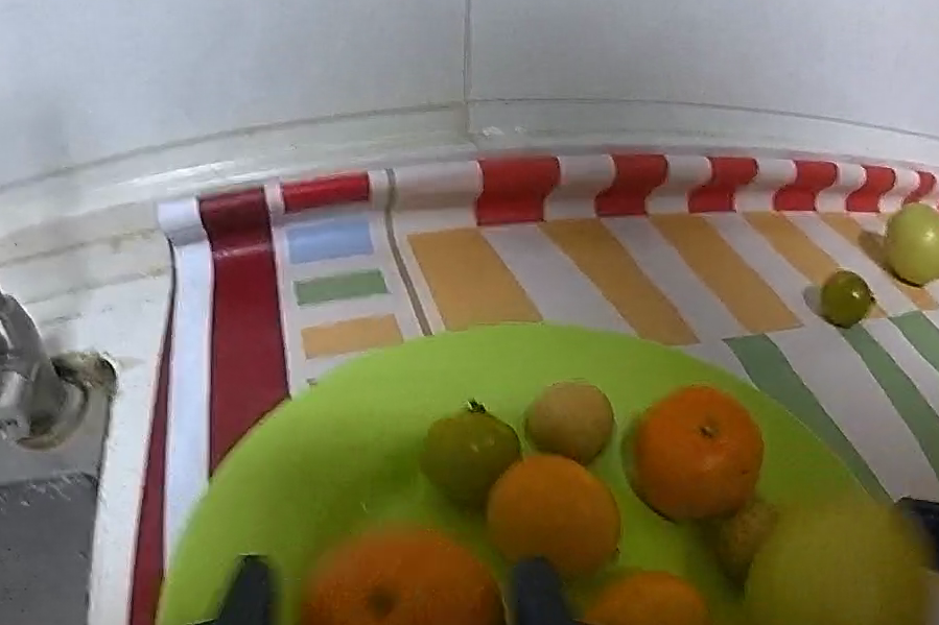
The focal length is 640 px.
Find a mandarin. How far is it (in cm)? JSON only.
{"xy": [403, 616], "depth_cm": 10.0}
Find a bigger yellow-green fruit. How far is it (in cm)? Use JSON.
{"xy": [839, 578], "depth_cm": 10.0}
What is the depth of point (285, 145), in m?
0.292
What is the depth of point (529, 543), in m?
0.162
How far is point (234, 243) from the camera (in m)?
0.306
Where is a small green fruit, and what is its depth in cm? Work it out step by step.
Position in the image: (473, 447)
Opposite edges: (439, 490), (493, 416)
Apparent size = sqrt((493 - 439)**2 + (490 - 416)**2) = 92 px
Actual size ~ 2.7 cm
Depth = focal length * actual size / apparent size = 640 * 2.7 / 92 = 18.8 cm
